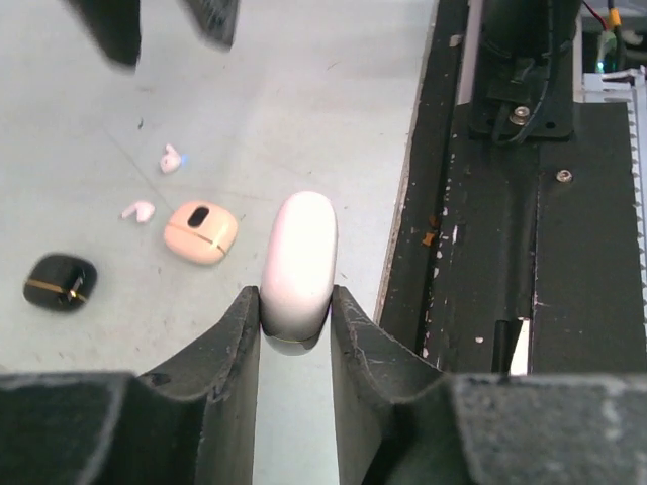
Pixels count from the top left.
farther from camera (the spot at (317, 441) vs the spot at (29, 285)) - The spot at (29, 285).
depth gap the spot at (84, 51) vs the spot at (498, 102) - 14.6 cm.
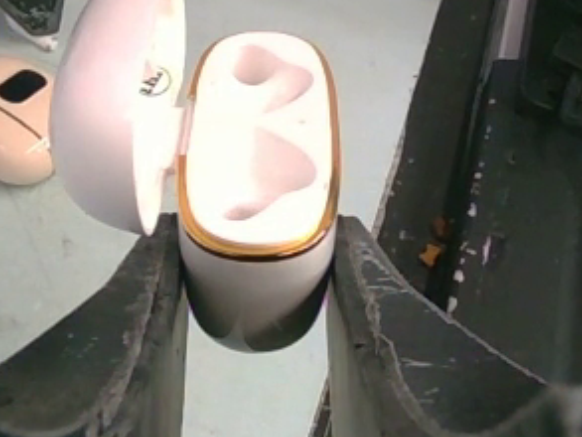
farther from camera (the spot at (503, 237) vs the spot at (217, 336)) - The spot at (503, 237).
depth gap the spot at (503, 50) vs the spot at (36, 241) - 11.3 cm.
